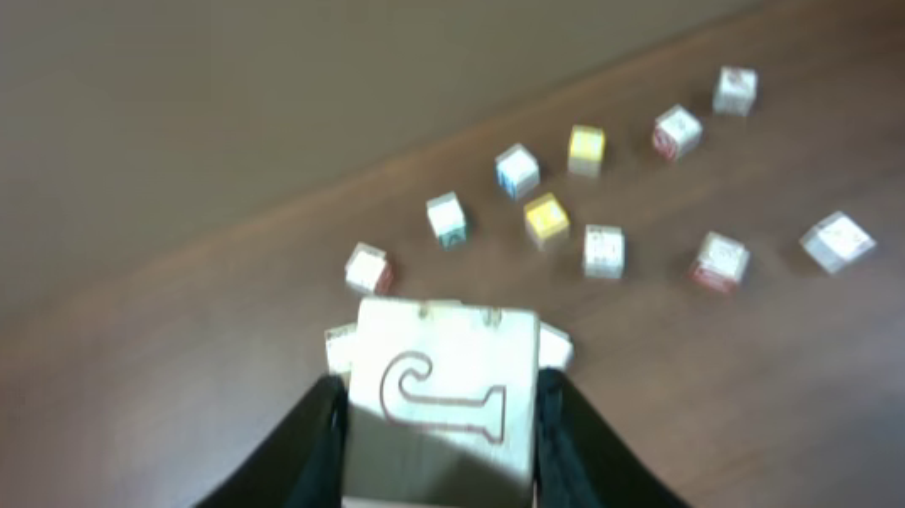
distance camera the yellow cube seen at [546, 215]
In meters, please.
~0.489m.
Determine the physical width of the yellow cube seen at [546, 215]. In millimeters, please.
~37mm.
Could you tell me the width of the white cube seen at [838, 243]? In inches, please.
~1.6in.
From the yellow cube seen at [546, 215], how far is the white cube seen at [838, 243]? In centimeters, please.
~23.1cm.
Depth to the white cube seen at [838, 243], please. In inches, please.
~17.0in.
